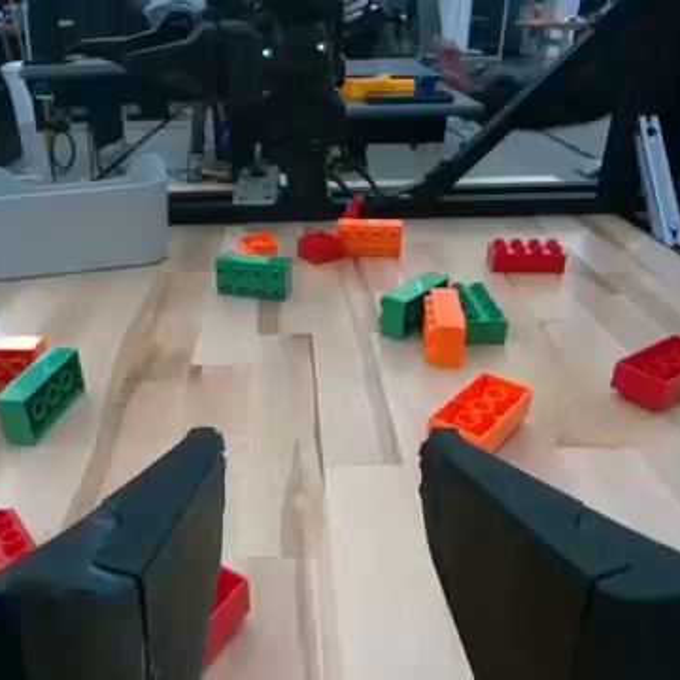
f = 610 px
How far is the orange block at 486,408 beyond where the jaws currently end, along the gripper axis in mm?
211 millimetres
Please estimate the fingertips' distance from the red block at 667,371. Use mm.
344 millimetres
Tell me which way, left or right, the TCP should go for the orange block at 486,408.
Right
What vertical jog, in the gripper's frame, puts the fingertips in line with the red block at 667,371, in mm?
83 millimetres down
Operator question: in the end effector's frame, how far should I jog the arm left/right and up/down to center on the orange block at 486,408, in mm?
111 millimetres to the right, 93 millimetres down
